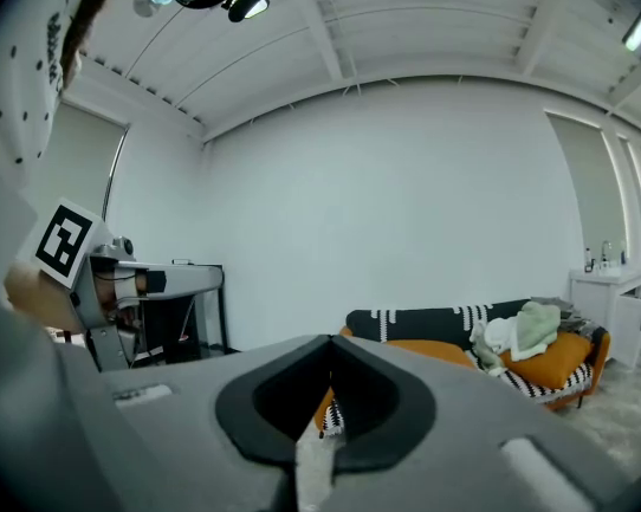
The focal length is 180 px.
In terms of depth, which comes first from the camera: the surface at (309, 91) or the surface at (433, 156)? The surface at (433, 156)
From this vantage point, how far off is the surface at (241, 291)? Measure in cm. 172 cm
Could you estimate how far the surface at (260, 234) is from the camera? Measure in cm. 166 cm
Where along the depth axis is the surface at (172, 224), counting from the camera? Measure in cm. 168 cm
Distance, the surface at (433, 156) to the surface at (172, 224)? Measure in cm. 265 cm
How far back from the lens is the surface at (250, 256)? Measure in cm. 169 cm
For this image, determine the depth of the surface at (283, 250). Measure in cm. 156 cm
